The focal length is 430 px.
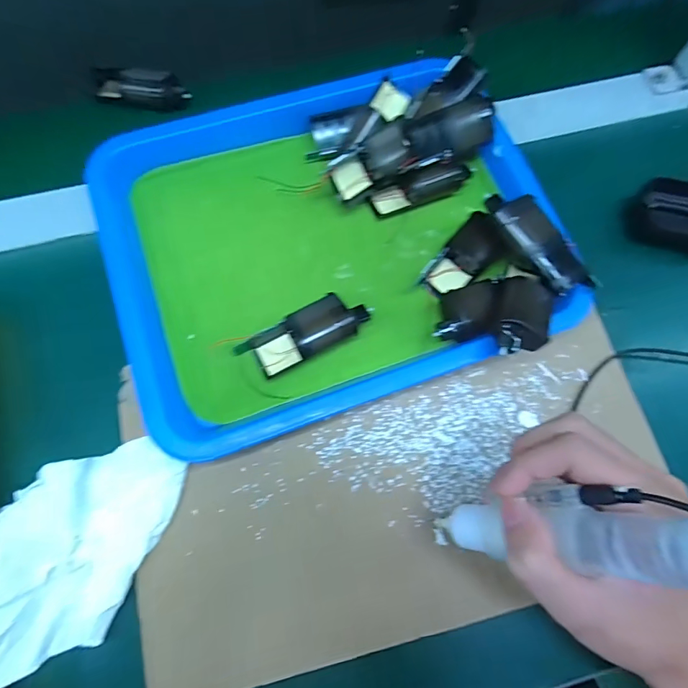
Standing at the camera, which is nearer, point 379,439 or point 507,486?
point 507,486

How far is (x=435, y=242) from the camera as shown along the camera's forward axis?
0.350m

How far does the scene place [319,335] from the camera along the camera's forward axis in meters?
0.299

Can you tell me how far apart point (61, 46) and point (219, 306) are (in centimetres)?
115.5

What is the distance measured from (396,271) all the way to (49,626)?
1.082 ft

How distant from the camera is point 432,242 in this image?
0.350 meters

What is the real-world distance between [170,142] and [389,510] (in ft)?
1.075

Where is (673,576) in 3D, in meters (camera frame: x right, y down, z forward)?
(0.121, 0.085, 0.157)

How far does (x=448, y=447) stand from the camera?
0.307m

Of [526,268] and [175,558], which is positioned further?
[526,268]

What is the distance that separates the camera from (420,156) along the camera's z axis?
1.096ft

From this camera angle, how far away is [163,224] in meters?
0.341

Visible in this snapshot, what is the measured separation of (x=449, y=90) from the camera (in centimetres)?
35.3

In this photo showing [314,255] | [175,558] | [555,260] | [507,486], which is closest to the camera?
[507,486]

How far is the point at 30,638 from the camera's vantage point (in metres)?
0.252

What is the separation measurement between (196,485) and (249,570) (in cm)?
6.6

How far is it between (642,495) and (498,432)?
13.3 cm

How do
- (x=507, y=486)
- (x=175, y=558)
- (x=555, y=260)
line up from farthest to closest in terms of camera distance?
(x=555, y=260) > (x=175, y=558) > (x=507, y=486)

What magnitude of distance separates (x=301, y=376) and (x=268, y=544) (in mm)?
116

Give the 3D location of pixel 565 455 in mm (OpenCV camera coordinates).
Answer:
(105, 53, 202)

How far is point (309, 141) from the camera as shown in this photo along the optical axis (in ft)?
1.177

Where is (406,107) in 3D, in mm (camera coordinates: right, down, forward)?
(52, -196, 353)
